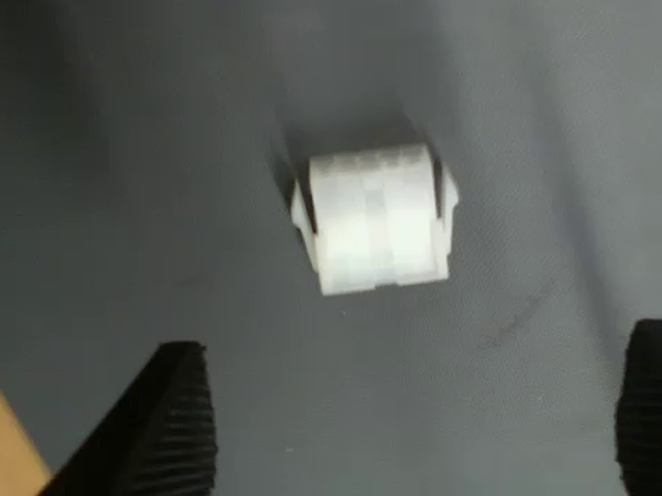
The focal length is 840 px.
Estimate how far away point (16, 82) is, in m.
0.15
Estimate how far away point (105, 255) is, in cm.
16.6
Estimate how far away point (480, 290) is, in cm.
17.6
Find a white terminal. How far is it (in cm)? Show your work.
Position in the image: (381, 230)
Edges: (299, 229), (454, 209)
Size in pixels = √((454 − 299)² + (229 − 209)²) = 156 px
Real size ≈ 3.1 cm
Depth = focal length × real size / size in pixels = 840 × 3.1 / 156 = 16.7 cm
